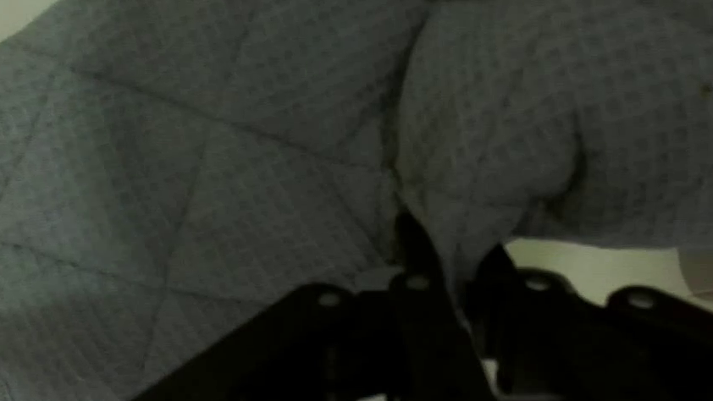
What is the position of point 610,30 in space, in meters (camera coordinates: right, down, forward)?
(0.049, -0.033, 0.123)

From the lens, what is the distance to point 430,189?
0.462 feet

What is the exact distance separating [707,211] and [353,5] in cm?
9.0

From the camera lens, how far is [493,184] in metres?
0.131

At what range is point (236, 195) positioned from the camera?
16.2cm

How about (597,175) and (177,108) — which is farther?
(177,108)

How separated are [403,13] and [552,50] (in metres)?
0.041

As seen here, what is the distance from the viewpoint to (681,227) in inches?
5.33

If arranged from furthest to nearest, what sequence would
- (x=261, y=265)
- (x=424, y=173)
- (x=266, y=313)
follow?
(x=261, y=265), (x=424, y=173), (x=266, y=313)

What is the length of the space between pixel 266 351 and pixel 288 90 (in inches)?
2.91

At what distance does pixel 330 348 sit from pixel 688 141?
80 mm

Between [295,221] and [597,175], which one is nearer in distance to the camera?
[597,175]

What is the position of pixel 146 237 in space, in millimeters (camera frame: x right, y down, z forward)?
(-57, 10, 166)

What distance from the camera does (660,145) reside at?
0.413 ft

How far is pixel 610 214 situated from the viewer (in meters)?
0.137

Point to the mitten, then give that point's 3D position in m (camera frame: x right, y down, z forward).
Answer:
(355, 79), at (0.000, -0.030, 0.155)

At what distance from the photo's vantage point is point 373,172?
16.0cm

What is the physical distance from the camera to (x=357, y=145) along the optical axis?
0.526ft

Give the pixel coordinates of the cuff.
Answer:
(58,206)
